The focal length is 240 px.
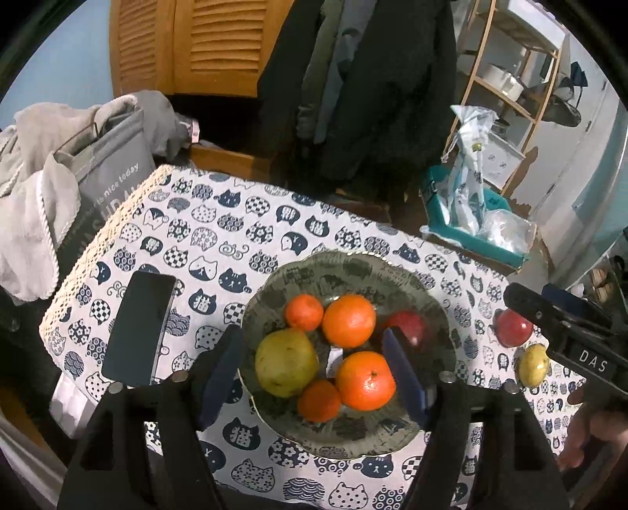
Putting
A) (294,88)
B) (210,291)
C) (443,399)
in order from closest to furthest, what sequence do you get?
1. (443,399)
2. (210,291)
3. (294,88)

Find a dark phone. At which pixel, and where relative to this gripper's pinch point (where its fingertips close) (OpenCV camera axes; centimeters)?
(138, 329), offset (-21.4, 4.5, 10.3)

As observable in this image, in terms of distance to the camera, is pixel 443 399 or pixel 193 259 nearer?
pixel 443 399

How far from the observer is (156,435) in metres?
0.167

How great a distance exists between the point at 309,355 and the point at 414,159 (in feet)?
1.787

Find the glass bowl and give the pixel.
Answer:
(421, 293)

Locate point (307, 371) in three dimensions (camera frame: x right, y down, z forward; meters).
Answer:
(-0.005, 0.100, 0.211)

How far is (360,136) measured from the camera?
469mm

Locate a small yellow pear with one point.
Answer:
(532,365)

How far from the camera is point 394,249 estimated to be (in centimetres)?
36.4

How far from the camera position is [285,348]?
0.712ft

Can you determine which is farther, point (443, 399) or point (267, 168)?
point (267, 168)

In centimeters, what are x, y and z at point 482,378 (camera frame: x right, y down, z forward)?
(25.9, 17.4, 26.8)

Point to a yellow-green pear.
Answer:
(286, 362)

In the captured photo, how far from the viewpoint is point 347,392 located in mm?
212

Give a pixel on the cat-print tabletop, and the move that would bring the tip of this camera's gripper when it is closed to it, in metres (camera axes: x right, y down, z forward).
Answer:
(220,239), offset (-0.138, -0.073, 0.213)

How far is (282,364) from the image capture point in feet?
0.672

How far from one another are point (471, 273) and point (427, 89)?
1.371 ft

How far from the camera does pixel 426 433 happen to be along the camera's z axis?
0.207 m

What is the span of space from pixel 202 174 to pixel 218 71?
40.0 centimetres

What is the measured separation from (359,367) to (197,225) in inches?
12.06

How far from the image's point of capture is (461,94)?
48.3cm
